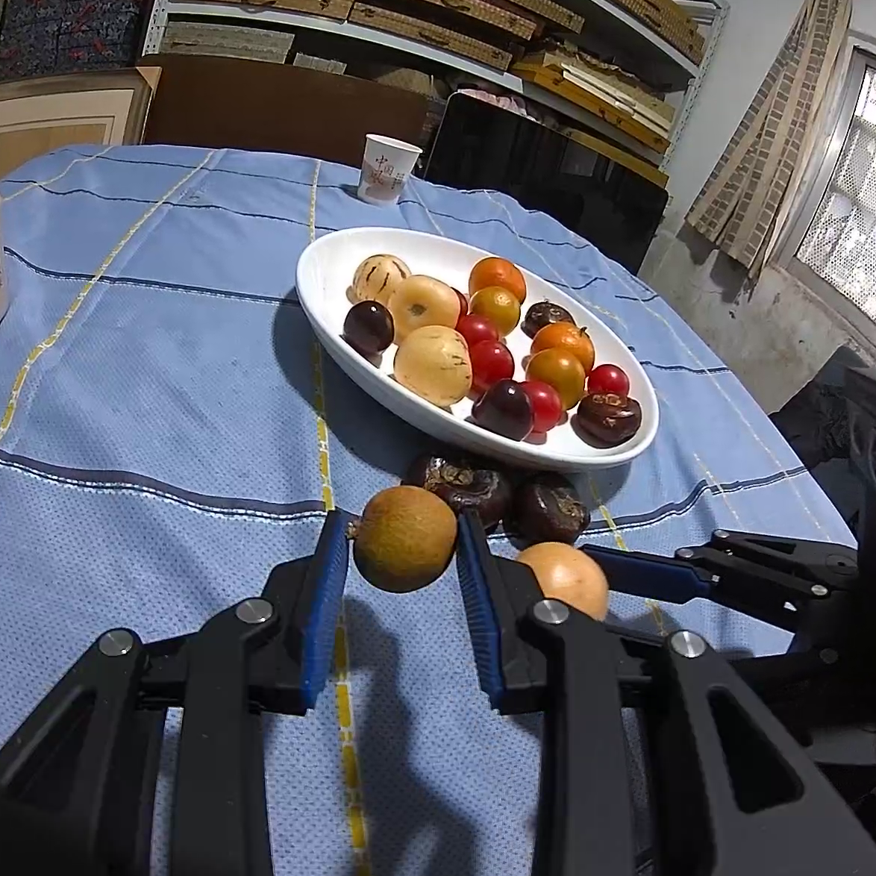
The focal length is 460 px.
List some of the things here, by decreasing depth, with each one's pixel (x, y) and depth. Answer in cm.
white paper cup: [388, 162], 49.8 cm
white oval plate: [325, 270], 29.2 cm
red cherry tomato: [605, 378], 29.0 cm
red cherry tomato: [476, 329], 28.0 cm
dark purple grape: [603, 420], 25.6 cm
red cherry tomato: [491, 362], 25.5 cm
red cherry tomato: [548, 409], 24.3 cm
dark purple grape: [368, 327], 23.8 cm
dark purple grape: [505, 410], 21.7 cm

